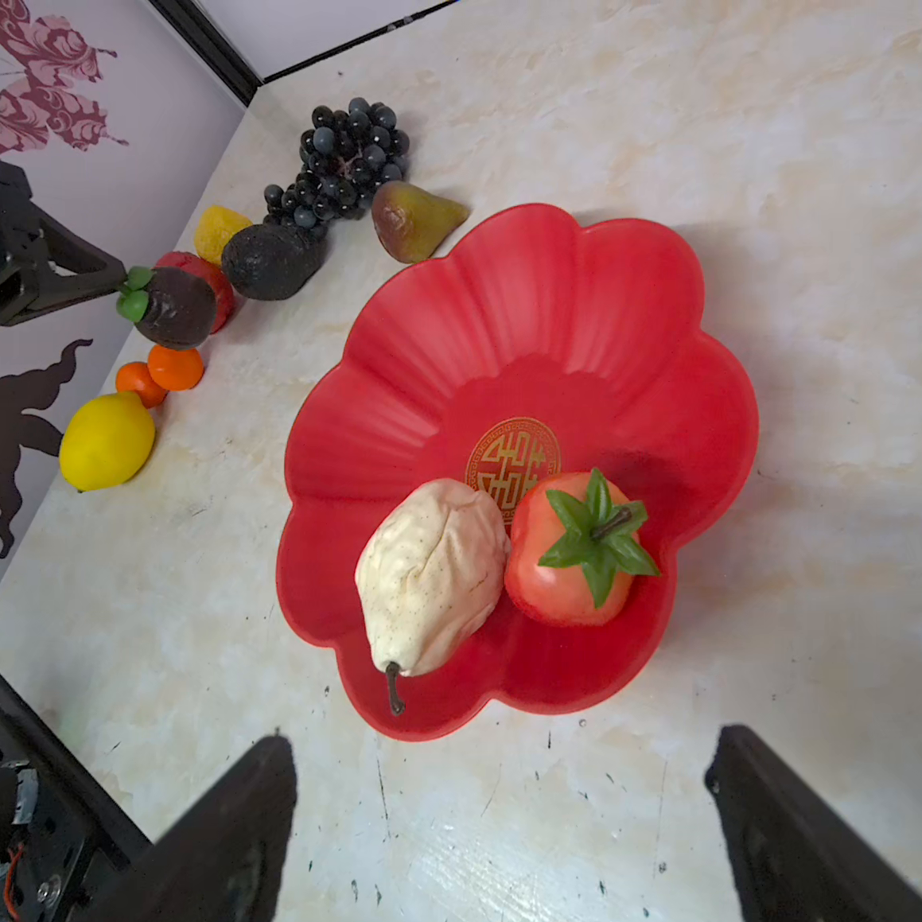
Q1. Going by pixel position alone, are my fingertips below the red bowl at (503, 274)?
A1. Yes.

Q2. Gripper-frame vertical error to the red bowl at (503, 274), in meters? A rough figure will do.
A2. Shift 0.04 m up.

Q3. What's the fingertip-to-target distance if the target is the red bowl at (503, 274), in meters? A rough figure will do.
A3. My estimate: 0.27 m.

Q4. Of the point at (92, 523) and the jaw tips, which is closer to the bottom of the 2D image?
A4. The jaw tips are nearer the bottom of the 2D image than the point at (92, 523).

